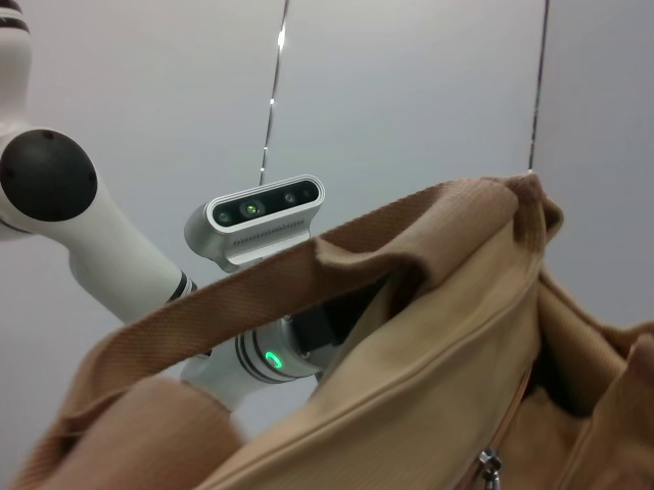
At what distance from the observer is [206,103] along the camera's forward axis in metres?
0.789

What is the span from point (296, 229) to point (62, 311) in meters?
0.443

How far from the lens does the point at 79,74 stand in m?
0.754

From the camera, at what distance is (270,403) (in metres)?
0.787

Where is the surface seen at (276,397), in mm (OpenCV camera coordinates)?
(-74, 194, 795)

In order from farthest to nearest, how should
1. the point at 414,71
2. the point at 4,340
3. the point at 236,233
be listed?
the point at 414,71 > the point at 4,340 > the point at 236,233

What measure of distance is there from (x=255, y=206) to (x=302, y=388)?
486mm

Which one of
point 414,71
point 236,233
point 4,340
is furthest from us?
point 414,71

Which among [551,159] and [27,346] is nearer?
[27,346]

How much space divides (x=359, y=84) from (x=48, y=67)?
0.388m

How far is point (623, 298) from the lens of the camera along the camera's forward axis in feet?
2.295

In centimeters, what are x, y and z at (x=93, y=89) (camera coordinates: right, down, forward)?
(-29.1, -19.1, 75.6)

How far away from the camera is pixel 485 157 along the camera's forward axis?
0.882 metres

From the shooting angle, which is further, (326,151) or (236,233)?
(326,151)

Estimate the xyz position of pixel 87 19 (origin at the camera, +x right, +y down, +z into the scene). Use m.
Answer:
(-0.301, -0.277, 0.764)

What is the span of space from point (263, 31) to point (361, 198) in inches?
10.03

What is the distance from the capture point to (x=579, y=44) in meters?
0.860

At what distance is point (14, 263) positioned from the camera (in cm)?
70.7

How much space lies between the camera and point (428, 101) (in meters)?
0.869

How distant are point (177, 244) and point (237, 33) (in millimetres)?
287

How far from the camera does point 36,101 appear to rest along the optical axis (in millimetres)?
738

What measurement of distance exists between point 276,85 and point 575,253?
1.449ft

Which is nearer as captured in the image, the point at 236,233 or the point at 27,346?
the point at 236,233
